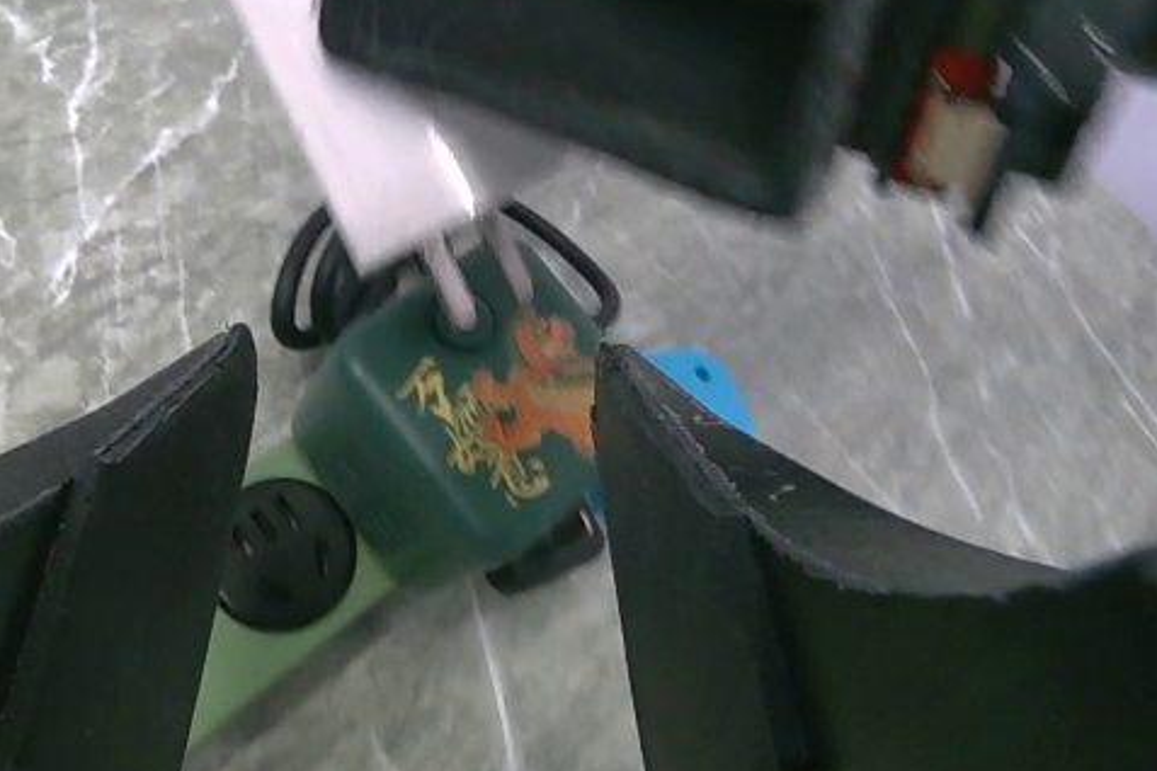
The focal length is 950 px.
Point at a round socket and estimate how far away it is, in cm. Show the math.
Position in the image: (287, 573)
Endpoints: (279, 631), (303, 483)
Size in pixels = √((303 − 279)² + (631 − 483)²) = 150 px
Real size ≈ 3.2 cm
Depth = focal length × real size / size in pixels = 950 × 3.2 / 150 = 20.3 cm
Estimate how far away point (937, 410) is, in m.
0.392
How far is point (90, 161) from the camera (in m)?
0.319
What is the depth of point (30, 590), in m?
0.074
